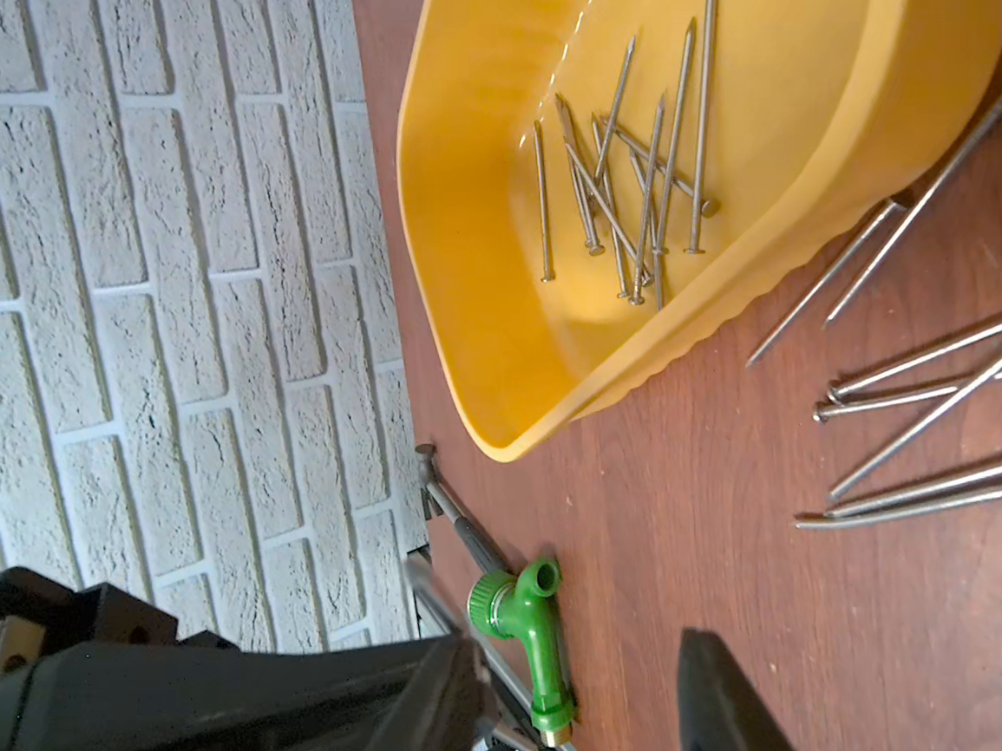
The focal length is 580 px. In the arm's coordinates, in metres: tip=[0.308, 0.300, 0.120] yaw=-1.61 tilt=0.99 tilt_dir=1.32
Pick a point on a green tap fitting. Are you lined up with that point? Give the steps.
Green tap fitting: at (514, 610)
Where the gripper would land if it went straight down: (932, 478)
Gap right in the image ≈ -0.214 m
Gap up in the image ≈ -0.179 m
Image right, in the arm's axes = (cos(yaw), sin(yaw)) = (cos(-1.61), sin(-1.61)) = (-0.039, -0.999)
Image up, in the arm's axes = (-sin(yaw), cos(yaw)) = (0.999, -0.039)
Move = gap right * image right + gap up * image up = -0.214 * (-0.039, -0.999) + (-0.179) * (0.999, -0.039) = (-0.170, 0.221) m
New position = tip + move = (0.308, 0.300) + (-0.170, 0.221) = (0.138, 0.521) m
Length of the move = sqrt((-0.170)^2 + 0.221^2) = 0.279 m
Lined up (within 0.02 m)? 0.279 >= 0.02, so no
